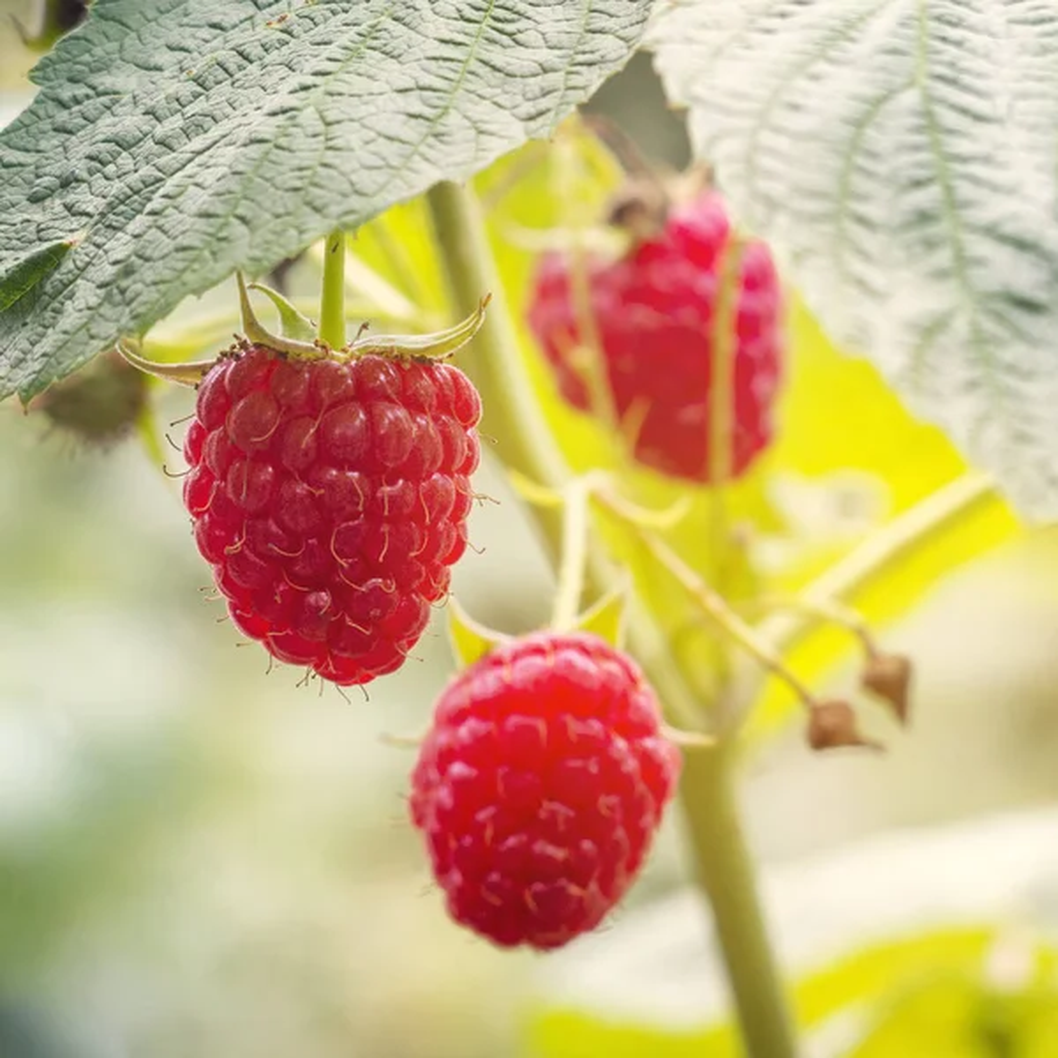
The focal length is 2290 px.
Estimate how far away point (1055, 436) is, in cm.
12.6
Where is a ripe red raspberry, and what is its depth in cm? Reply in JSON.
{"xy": [332, 501], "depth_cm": 14.5}
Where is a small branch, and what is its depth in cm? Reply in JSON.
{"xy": [722, 612], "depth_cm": 17.8}
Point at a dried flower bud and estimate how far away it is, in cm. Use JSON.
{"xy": [836, 727], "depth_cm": 18.1}
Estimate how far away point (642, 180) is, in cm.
21.9
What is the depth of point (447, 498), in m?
0.147
